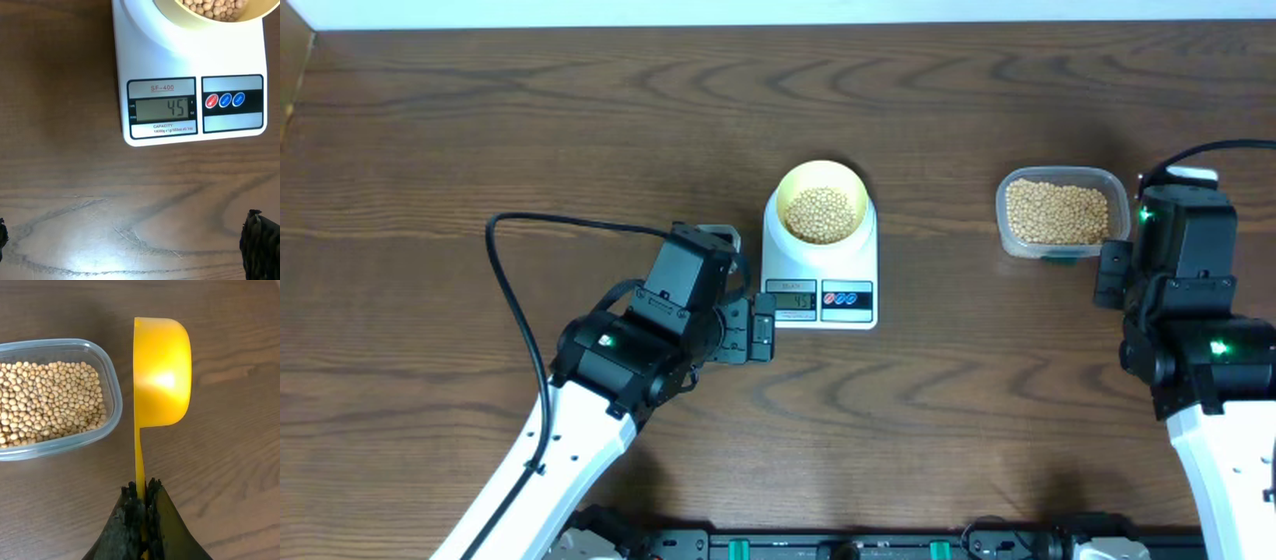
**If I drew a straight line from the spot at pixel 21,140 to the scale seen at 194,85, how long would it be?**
173 mm

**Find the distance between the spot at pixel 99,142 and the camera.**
247 mm

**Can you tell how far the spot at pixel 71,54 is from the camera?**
242 mm

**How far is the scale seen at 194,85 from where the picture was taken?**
246 mm

